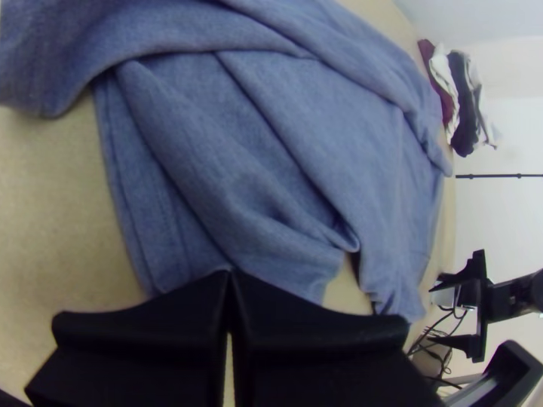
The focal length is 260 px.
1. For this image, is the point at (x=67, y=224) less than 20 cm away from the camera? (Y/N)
Y
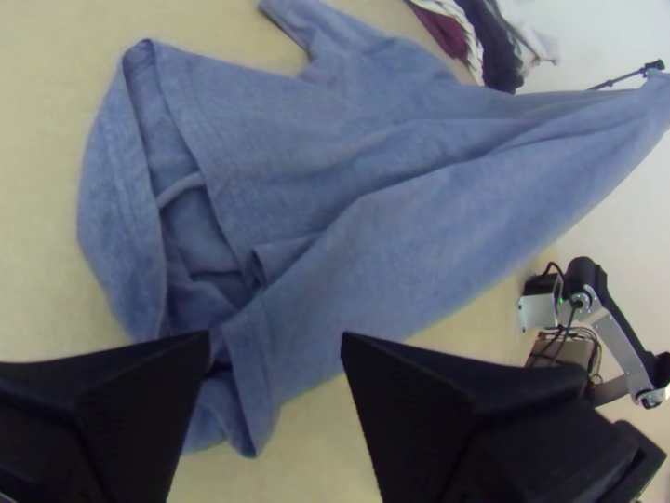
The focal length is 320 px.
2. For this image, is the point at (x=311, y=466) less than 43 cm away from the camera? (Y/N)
Y
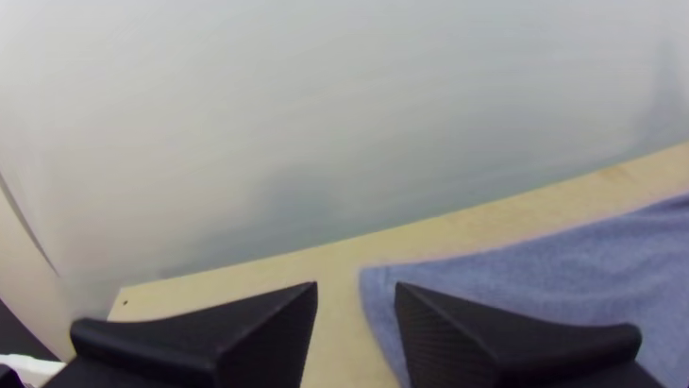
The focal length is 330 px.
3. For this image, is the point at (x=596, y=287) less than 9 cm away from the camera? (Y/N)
N
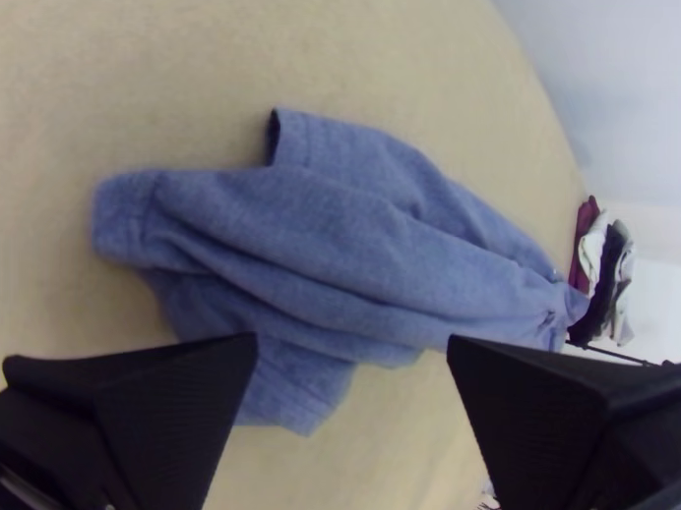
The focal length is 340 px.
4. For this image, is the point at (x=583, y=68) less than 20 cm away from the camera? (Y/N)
N
